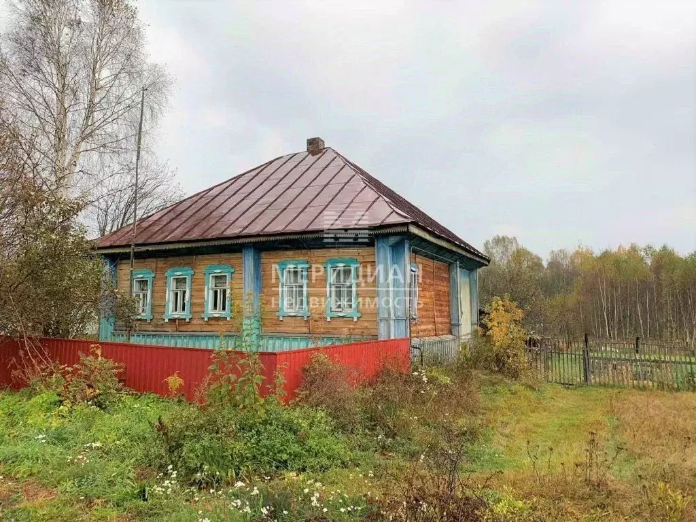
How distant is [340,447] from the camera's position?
18.6 feet

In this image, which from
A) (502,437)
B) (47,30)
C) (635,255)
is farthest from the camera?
(635,255)

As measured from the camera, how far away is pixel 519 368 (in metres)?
11.9

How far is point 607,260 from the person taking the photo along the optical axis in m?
40.3

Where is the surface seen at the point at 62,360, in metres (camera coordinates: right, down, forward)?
(-5.67, 1.98, 9.12)

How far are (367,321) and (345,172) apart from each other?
5.27 metres

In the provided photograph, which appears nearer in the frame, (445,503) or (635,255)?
(445,503)

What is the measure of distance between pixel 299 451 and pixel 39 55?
17312 millimetres

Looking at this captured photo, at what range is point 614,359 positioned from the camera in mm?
11602

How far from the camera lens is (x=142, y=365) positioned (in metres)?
8.12

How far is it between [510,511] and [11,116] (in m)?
15.9

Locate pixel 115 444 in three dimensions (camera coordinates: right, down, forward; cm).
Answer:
(-284, 224, 559)

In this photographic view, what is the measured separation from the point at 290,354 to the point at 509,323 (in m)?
7.50

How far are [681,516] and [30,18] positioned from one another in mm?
20791

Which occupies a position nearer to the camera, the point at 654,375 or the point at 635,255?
the point at 654,375

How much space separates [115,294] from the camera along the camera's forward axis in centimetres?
1182

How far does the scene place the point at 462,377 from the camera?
33.8 feet

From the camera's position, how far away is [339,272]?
39.2 feet

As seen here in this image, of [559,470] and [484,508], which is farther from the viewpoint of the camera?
[559,470]

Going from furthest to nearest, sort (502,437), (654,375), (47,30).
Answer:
1. (47,30)
2. (654,375)
3. (502,437)

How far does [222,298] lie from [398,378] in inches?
260

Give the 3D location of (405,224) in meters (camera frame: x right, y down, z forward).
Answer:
(1.30, -0.83, 10.41)

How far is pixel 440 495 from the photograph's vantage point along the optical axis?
382 cm
